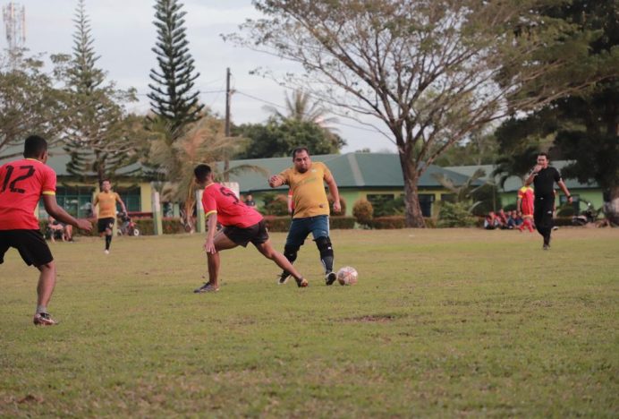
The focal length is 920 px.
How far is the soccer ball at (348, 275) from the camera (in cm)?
1203.1
